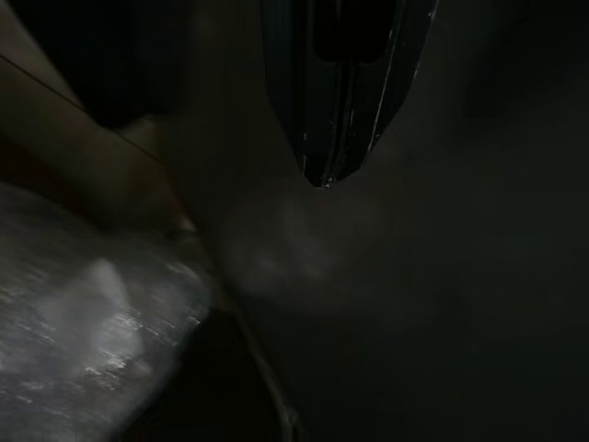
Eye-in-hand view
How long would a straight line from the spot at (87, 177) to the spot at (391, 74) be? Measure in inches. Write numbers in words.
Thirty-six inches
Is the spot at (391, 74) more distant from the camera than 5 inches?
No
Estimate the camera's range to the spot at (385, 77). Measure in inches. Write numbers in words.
Three inches
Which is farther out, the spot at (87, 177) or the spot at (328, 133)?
The spot at (87, 177)
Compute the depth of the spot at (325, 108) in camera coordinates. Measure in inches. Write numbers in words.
Three inches
